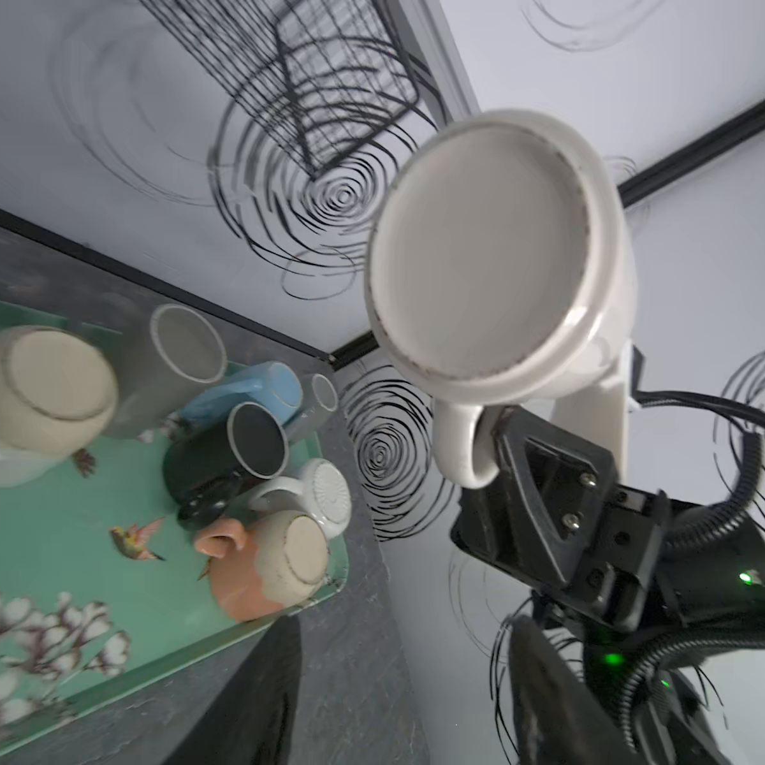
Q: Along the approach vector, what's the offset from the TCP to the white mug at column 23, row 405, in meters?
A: About 0.181 m, forward only.
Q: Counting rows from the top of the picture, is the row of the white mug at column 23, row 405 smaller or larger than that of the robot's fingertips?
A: The row number is smaller for the white mug at column 23, row 405.
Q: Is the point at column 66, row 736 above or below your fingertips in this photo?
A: The point at column 66, row 736 appears below the fingertips in the photo.
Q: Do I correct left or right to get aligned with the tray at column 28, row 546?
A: The answer is left.
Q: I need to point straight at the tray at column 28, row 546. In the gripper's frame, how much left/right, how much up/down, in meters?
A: To line the gripper up with the tray at column 28, row 546 in its own frame, it should move 0.280 m to the left and 0.155 m down.
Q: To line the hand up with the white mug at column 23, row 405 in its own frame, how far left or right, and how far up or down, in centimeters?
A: Move the gripper 24.0 cm to the left and 4.3 cm down.
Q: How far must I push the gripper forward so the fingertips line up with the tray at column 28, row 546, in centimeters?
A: 18.0 cm along the approach axis.
